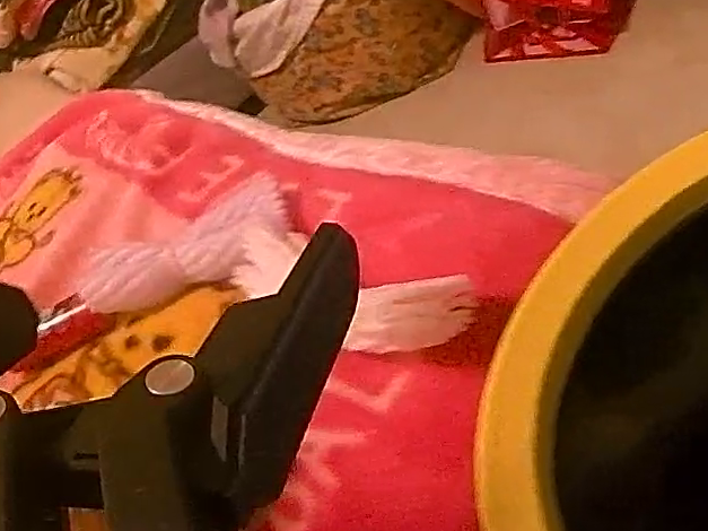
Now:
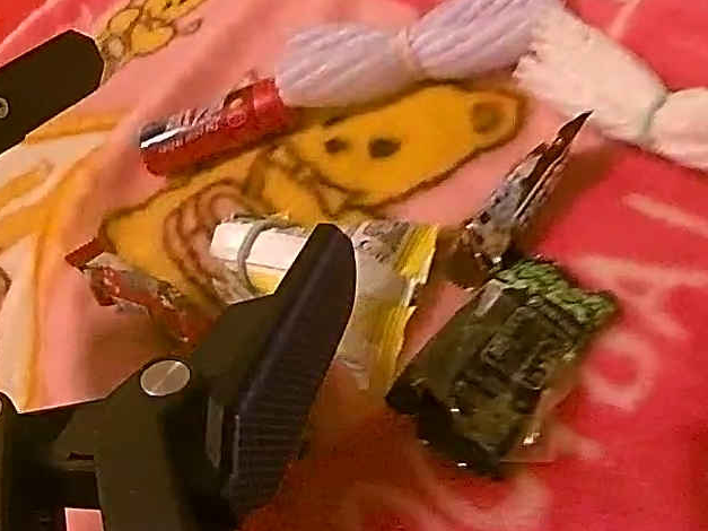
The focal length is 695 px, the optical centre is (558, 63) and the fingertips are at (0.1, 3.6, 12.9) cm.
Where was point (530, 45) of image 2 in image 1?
[244, 256]
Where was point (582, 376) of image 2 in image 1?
[269, 517]
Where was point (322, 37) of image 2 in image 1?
[113, 256]
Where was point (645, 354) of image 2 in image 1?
[309, 498]
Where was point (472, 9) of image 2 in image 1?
[218, 222]
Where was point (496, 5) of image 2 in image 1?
[233, 217]
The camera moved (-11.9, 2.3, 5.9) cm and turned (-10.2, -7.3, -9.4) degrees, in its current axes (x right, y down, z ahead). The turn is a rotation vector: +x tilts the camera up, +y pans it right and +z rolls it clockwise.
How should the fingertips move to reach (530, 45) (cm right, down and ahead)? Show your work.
Same point in image 1: (244, 256)
Lens distortion: too large to triangulate
Depth ≈ 30.0 cm
Right of the camera = (x − centre x) × depth ÷ focal length = (530 − 558) × 30.0 ÷ 695 = -1.2 cm
Down from the camera = (y − centre y) × depth ÷ focal length = (45 − 63) × 30.0 ÷ 695 = -0.8 cm
Offset = (right, down, depth) − fingertips = (-1.2, -0.8, 30.0) − (0.1, 3.6, 12.9) = (-1.3, -4.4, 17.1) cm
Between the fingers? no
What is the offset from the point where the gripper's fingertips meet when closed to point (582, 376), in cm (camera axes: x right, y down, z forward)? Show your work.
Same point in image 1: (269, 517)
Lens distortion: too large to triangulate
Depth ≈ 20.1 cm
Right of the camera ≈ 0.7 cm
Down from the camera ≈ 9.8 cm
Offset = (right, down, depth) − fingertips = (0.7, 9.8, 20.1) − (0.1, 3.6, 12.9) = (0.6, 6.2, 7.2) cm
Between the fingers? no
